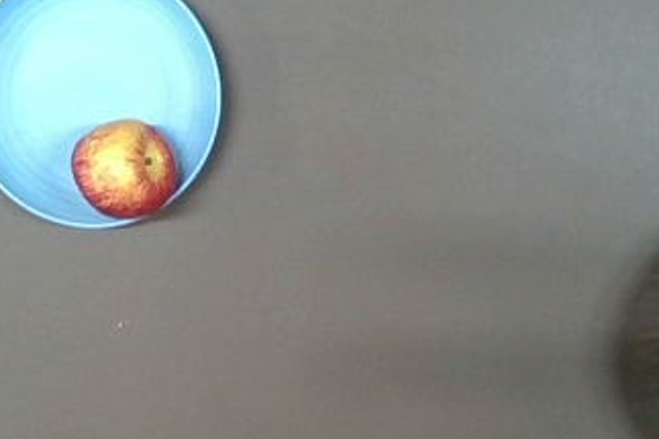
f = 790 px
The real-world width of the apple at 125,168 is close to 8 centimeters.
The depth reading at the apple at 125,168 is 57 centimeters.
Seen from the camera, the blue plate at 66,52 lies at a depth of 61 centimeters.
